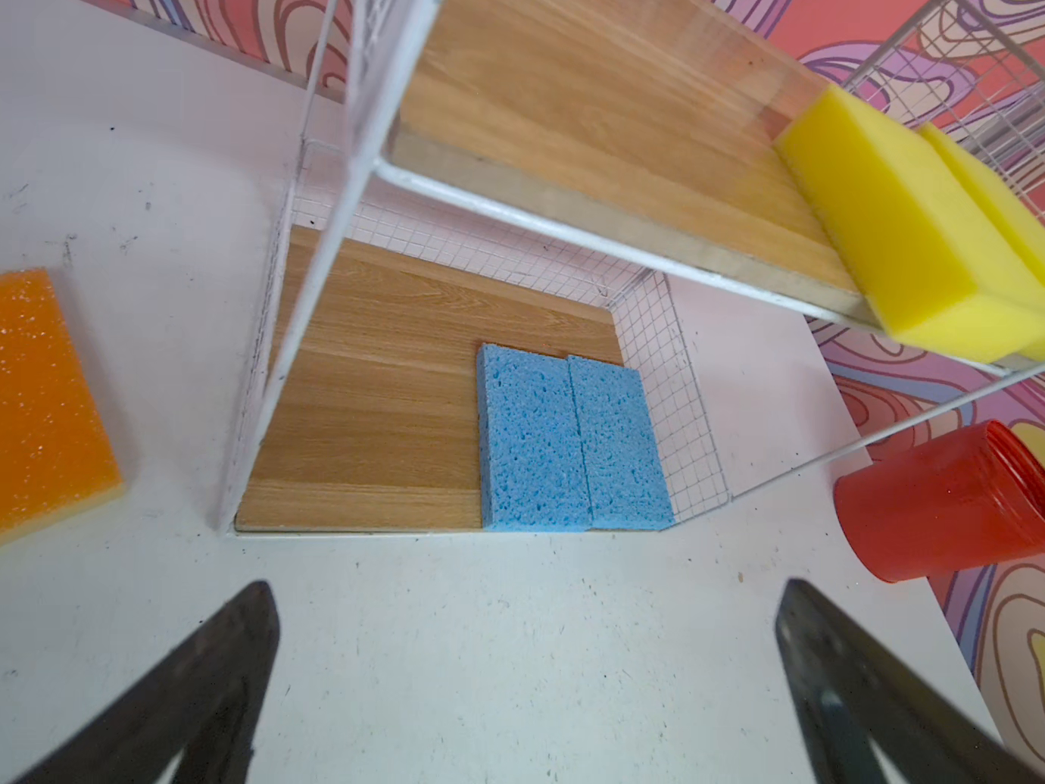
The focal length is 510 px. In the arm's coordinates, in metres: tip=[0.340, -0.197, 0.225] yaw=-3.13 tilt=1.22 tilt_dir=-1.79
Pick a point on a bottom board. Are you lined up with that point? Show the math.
Bottom board: at (372, 440)
Spot straight below the gripper: (277, 710)
Error right in the image ≈ 0.015 m
Error up in the image ≈ 0.124 m
Image right, in the arm's axes = (cos(yaw), sin(yaw)) = (cos(-3.13), sin(-3.13)) = (-1.000, -0.012)
Image up, in the arm's axes = (-sin(yaw), cos(yaw)) = (0.012, -1.000)
Move = error right × image right + error up × image up = 0.015 × (-1.000, -0.012) + 0.124 × (0.012, -1.000) = (-0.014, -0.124) m
Goal = tip + move = (0.340, -0.197) + (-0.014, -0.124) = (0.326, -0.321) m
Distance to move = √((-0.014)² + (-0.124)²) = 0.125 m
Lined up (within 0.02 m)? 0.125 ≥ 0.02, so no
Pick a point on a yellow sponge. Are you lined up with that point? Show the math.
Yellow sponge: at (957, 298)
Spot straight below the gripper: (277, 710)
Error right in the image ≈ 0.102 m
Error up in the image ≈ 0.073 m
Image right, in the arm's axes = (cos(yaw), sin(yaw)) = (cos(-3.13), sin(-3.13)) = (-1.000, -0.012)
Image up, in the arm's axes = (-sin(yaw), cos(yaw)) = (0.012, -1.000)
Move = error right × image right + error up × image up = 0.102 × (-1.000, -0.012) + 0.073 × (0.012, -1.000) = (-0.101, -0.074) m
Goal = tip + move = (0.340, -0.197) + (-0.101, -0.074) = (0.239, -0.271) m
Distance to move = √((-0.101)² + (-0.074)²) = 0.125 m
Lined up (within 0.02 m)? 0.125 ≥ 0.02, so no
